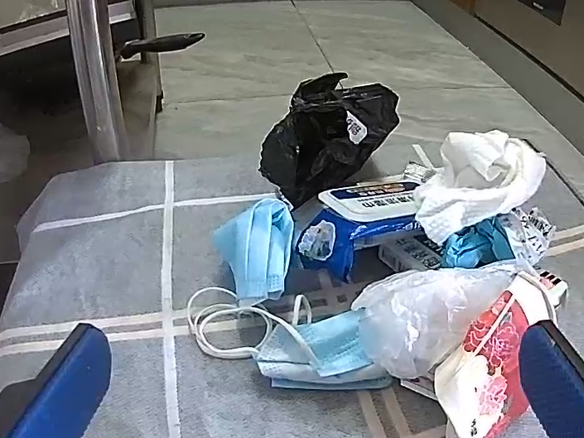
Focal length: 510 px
Which is the smaller physical object here, the light blue face mask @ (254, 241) or the cloth @ (489, 174)?
the light blue face mask
Is the light blue face mask to the right of the cloth @ (489, 174) or to the left of it, in the image?
left
Vertically in the image, from the light blue face mask to the cloth @ (489, 174): up or down?
up
To get to the blue wet-wipe packet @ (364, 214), must the light blue face mask move right or left in the picture?
right
